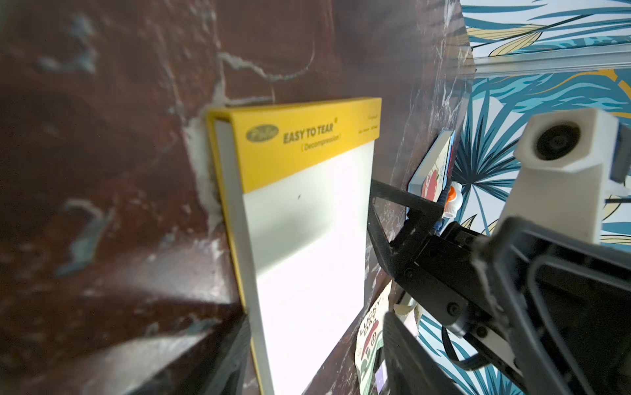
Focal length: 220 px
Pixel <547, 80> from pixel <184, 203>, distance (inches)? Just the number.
29.9
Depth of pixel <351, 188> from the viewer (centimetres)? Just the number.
12.0
